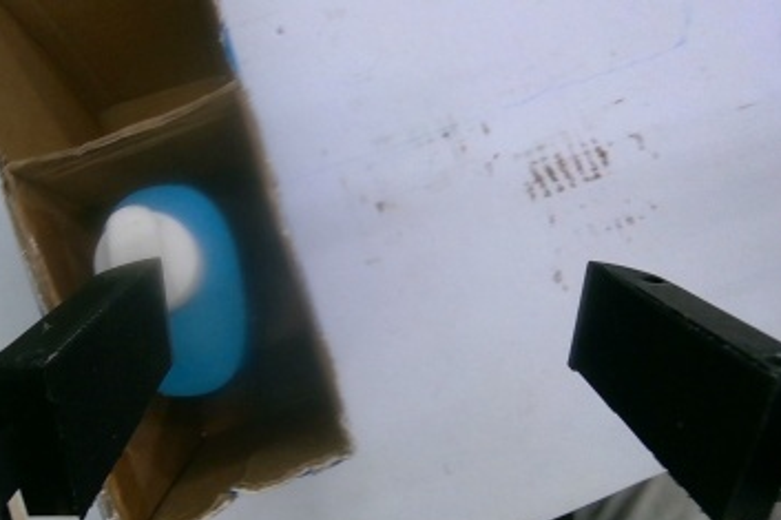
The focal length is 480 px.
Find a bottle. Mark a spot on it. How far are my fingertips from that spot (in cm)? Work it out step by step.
Where the fingertips would meet: at (364, 297), depth ≈ 11.4 cm
Bottle: at (215, 299), depth ≈ 17.7 cm
Forward = object depth − fingertip depth = 17.7 − 11.4 = 6.3 cm
Right of the fingertips ≈ -4.9 cm
Down from the fingertips ≈ 0.5 cm
Total distance = √(forward² + right² + down²) = √(6.3² + (-4.9)² + 0.5²) = 8.0 cm
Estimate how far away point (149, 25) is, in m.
0.28
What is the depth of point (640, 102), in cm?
37.8
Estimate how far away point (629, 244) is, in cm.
36.7
